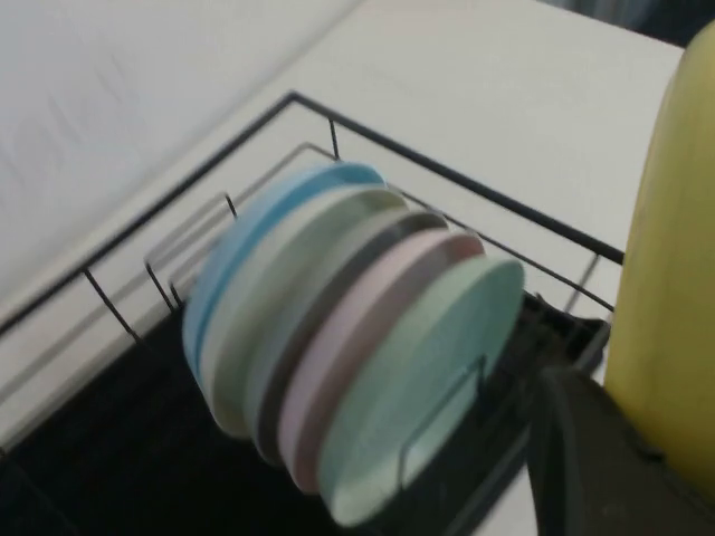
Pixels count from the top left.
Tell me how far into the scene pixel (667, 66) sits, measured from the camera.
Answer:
24.1 in
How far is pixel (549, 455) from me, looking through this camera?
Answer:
4.0 in
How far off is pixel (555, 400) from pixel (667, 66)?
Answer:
23.7 in
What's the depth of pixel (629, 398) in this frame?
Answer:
3.8 in
